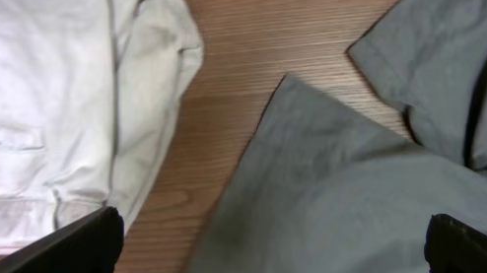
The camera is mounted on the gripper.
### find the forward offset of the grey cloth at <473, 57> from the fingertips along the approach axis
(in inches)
Something like 9.2 inches.

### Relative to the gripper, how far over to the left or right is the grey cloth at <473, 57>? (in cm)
For the grey cloth at <473, 57>: 19.3 centimeters to the right.

